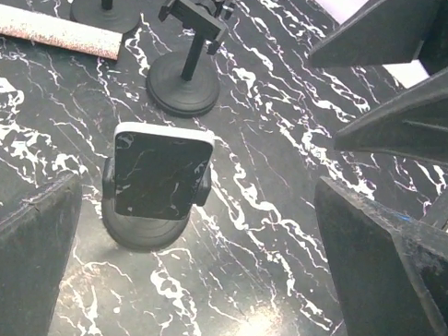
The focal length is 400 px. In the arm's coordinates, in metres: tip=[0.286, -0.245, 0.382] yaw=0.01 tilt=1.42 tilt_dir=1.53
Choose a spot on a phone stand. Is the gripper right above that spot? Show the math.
Phone stand: pixel (140, 234)
Going straight down, the gripper lands at: (115, 310)
Error right in the image ≈ 0.020 m
Error up in the image ≈ 0.084 m
Image right, in the arm's axes = (cos(yaw), sin(yaw)) = (cos(0.01), sin(0.01)) = (1.000, 0.010)
Image up, in the arm's axes = (-sin(yaw), cos(yaw)) = (-0.010, 1.000)
Move = error right × image right + error up × image up = 0.020 × (1.000, 0.010) + 0.084 × (-0.010, 1.000) = (0.019, 0.084) m
Goal = tip + move = (0.286, -0.245) + (0.019, 0.084) = (0.305, -0.161) m
Distance to move = √(0.019² + 0.084²) = 0.086 m
Lined up (within 0.02 m)? 0.086 ≥ 0.02, so no
